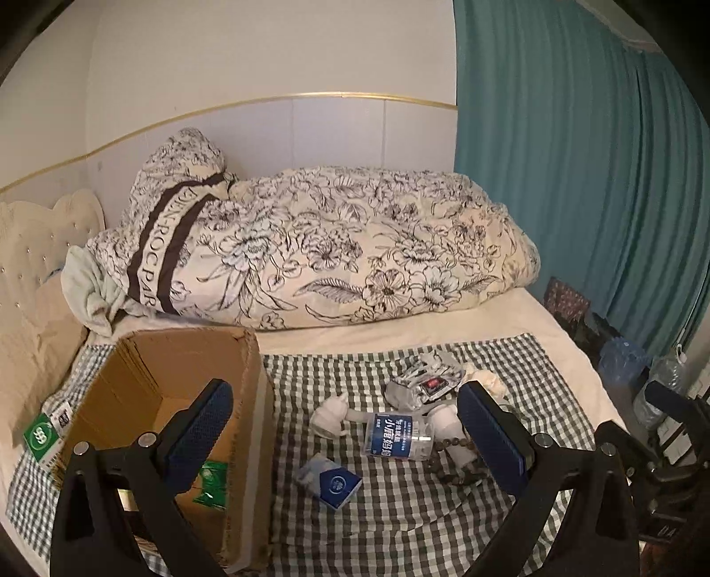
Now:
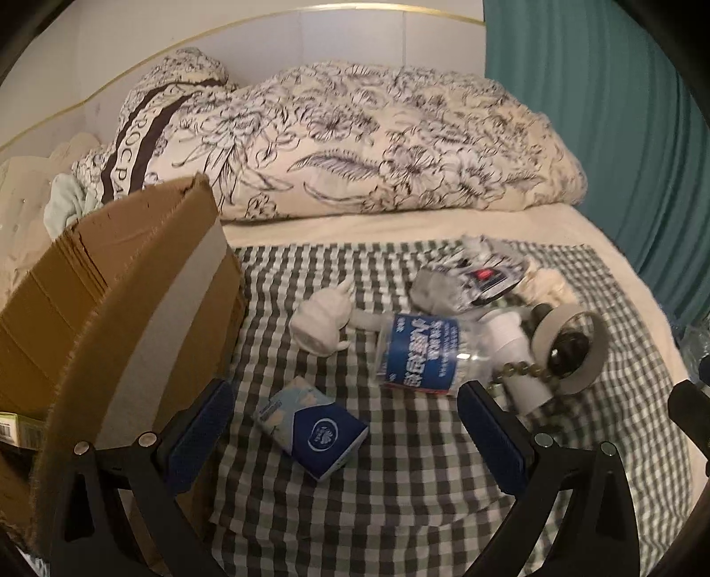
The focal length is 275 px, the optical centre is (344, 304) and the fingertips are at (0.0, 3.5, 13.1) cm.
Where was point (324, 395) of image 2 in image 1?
[334, 463]
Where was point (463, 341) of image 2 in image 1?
[415, 430]
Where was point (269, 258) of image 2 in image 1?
[283, 366]
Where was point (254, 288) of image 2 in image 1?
[277, 392]
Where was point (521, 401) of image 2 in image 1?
[456, 459]
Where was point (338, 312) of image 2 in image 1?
[340, 413]
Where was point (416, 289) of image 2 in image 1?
[388, 392]
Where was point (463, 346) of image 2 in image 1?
[415, 432]
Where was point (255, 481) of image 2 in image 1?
[298, 514]
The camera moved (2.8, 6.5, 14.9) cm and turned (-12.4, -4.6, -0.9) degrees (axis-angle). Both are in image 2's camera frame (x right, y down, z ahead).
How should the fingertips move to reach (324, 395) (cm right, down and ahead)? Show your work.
Match in image 1: (334, 463)
Lens distortion: large, but it has little effect on this depth
Corrected for the turn = (334, 463) rotated by (12.4, 4.6, 0.9) degrees = (354, 391)
Disparity in x = 354 - 324 = 30 px
Pixels from centre = 354 - 344 = 10 px
Depth = (focal length * move right - pixels from centre * move ahead) / disparity = (275 * 2.8 - 10 * 14.9) / 30 = (770 - 149) / 30 = 621 / 30 = 20.7 cm
Right of the camera ≈ -1.6 cm
Down from the camera ≈ 7.2 cm
From the fingertips = (right, down, depth) - fingertips = (-1.6, 7.2, 20.7) - (0.0, 3.5, 13.1) = (-1.6, 3.7, 7.6) cm
Between the fingers? no
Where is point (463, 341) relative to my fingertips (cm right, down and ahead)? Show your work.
Match in image 1: (415, 430)
Lens distortion: too large to triangulate
Depth ≈ 18.3 cm
Right of the camera ≈ 8.6 cm
Down from the camera ≈ 2.7 cm
From the fingertips = (right, down, depth) - fingertips = (8.6, 2.7, 18.3) - (0.0, 3.5, 13.1) = (8.6, -0.8, 5.2) cm
Between the fingers? no
